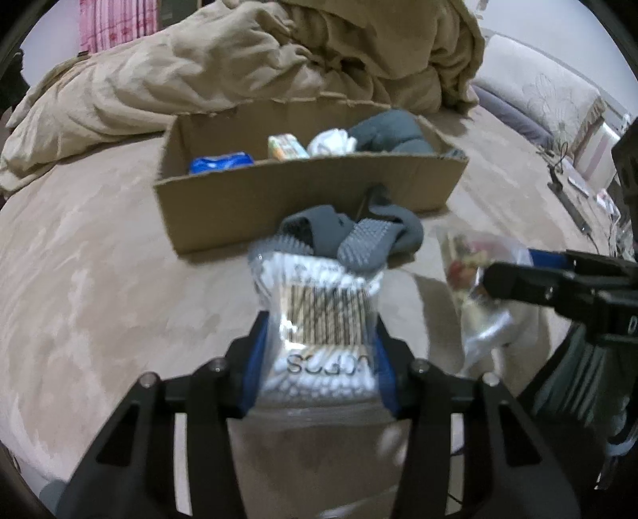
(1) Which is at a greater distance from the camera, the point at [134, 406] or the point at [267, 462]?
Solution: point at [267, 462]
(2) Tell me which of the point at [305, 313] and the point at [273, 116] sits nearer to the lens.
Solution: point at [305, 313]
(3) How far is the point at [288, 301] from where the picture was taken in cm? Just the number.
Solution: 10.3
